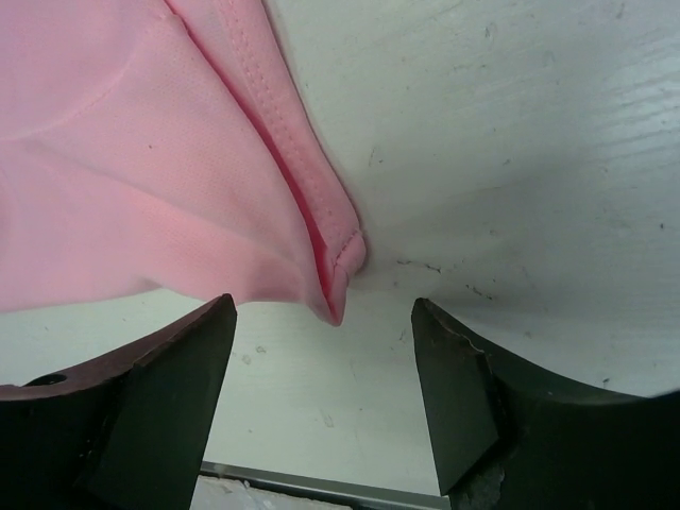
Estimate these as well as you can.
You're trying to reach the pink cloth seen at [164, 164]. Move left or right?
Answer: left
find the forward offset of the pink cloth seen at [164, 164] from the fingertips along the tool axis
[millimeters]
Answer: 46
